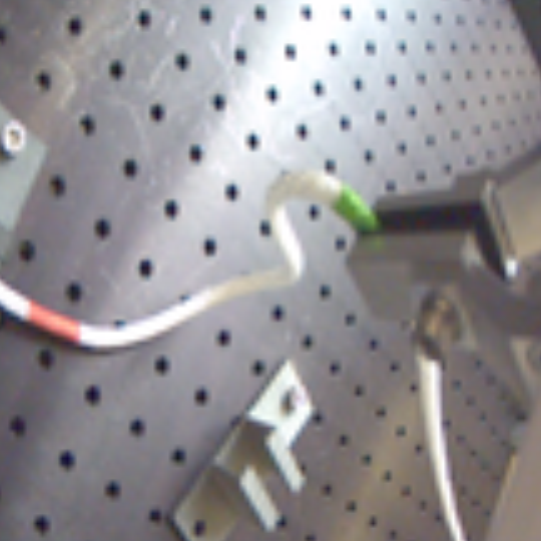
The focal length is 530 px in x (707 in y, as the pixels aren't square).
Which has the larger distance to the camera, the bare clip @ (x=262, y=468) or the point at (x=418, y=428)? point at (x=418, y=428)
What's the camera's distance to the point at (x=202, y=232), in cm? 25.2
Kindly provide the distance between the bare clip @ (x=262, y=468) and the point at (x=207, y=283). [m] 0.074
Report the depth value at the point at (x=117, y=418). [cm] 22.5
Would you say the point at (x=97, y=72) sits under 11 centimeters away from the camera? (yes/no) no
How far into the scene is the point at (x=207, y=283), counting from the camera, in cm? 25.4
